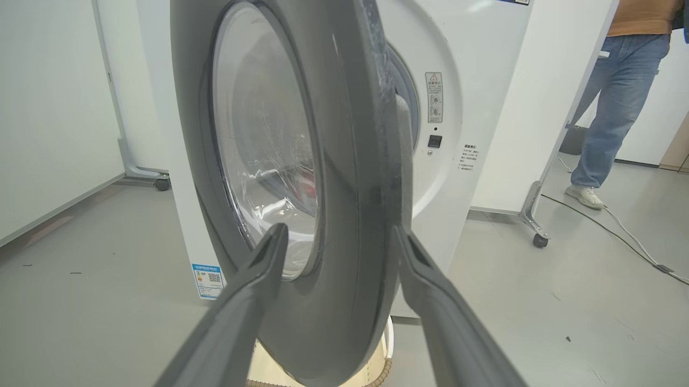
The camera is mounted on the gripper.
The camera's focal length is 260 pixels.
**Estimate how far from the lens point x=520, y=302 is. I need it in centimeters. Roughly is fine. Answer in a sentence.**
Along the camera's viewing axis, point x=520, y=302 is 79 cm out.

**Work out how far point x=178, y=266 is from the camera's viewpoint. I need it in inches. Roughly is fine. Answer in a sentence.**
The z-distance from the camera to point x=178, y=266 is 31 in.

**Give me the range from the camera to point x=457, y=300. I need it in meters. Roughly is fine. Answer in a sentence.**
The range from the camera to point x=457, y=300 is 0.07 m.

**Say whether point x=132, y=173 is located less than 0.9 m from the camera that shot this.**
No

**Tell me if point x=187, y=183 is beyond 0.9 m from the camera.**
No

